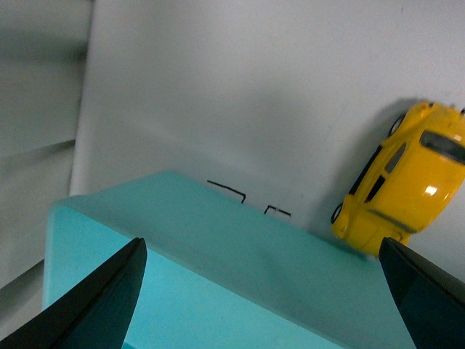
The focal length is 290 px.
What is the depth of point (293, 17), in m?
0.182
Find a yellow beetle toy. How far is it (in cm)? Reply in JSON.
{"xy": [401, 182], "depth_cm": 14.9}
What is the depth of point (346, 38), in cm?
17.6
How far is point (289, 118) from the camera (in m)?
0.200
